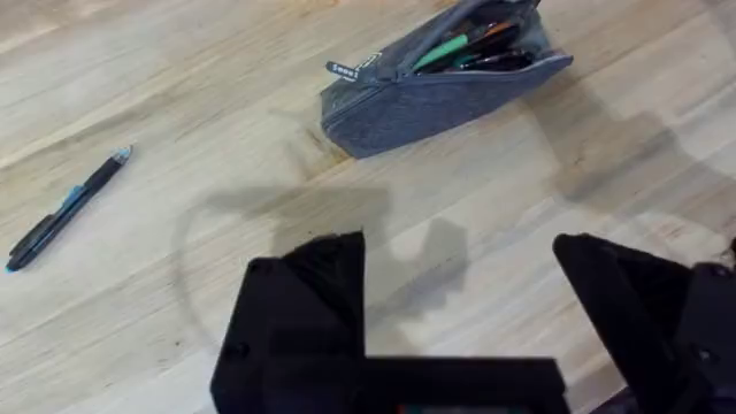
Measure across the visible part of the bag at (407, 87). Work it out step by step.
Physical size ≈ 23.6 cm
Edges: (323, 127), (540, 26)
Size in pixels = √((540 - 323)² + (127 - 26)²) = 239 px
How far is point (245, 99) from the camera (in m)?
0.402
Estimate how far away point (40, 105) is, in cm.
37.5
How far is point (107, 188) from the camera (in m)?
0.381
